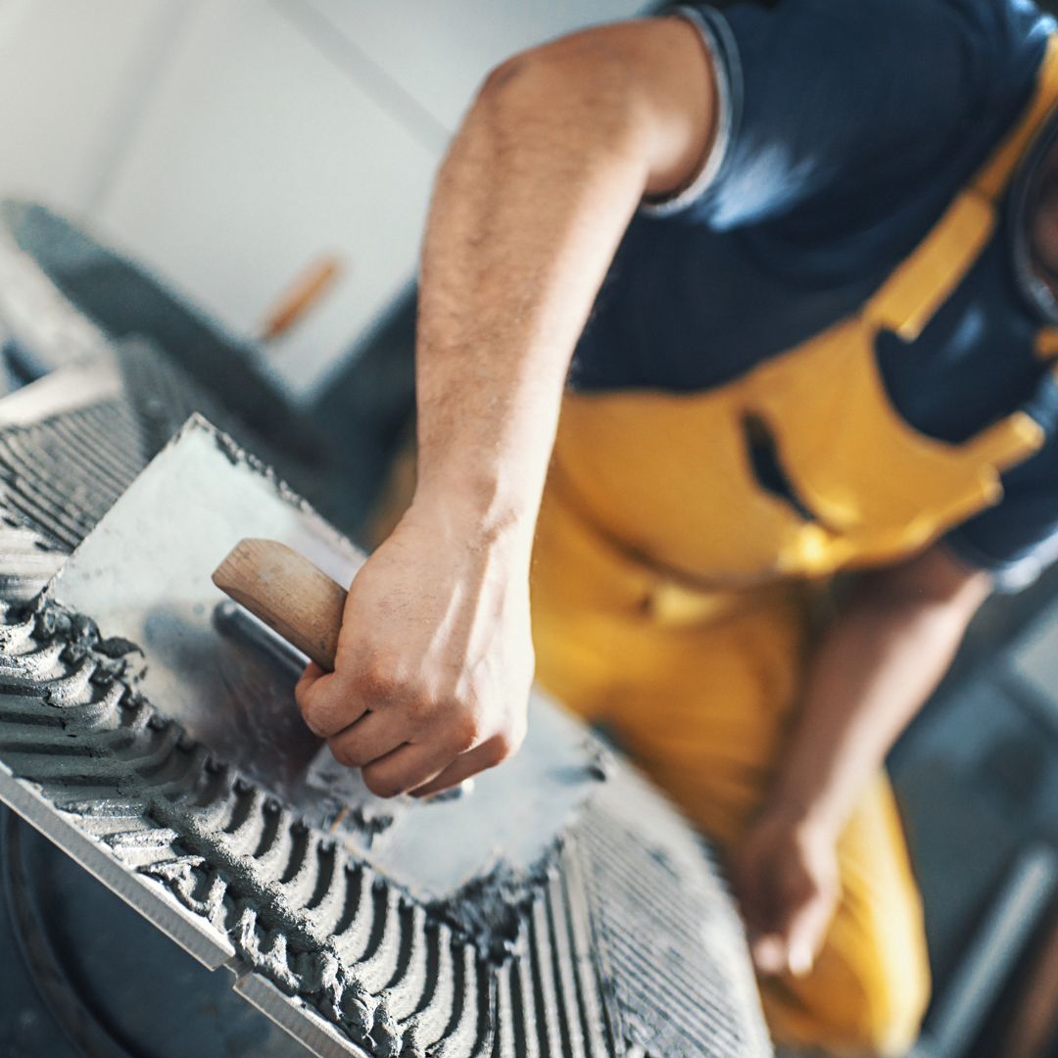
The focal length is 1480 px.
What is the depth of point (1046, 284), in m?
0.997
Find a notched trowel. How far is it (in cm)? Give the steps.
Pixel: (264, 670)
Opposite edges: (117, 504), (527, 869)
Span in the image = sqrt((527 - 117)^2 + (869 - 504)^2) = 549 px
Actual span: about 27.0 cm
Distance = focal length * actual span / span in the image = 1480 * 27.0 / 549 = 72.8 cm
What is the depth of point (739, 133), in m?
0.860
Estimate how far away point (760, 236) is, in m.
1.023
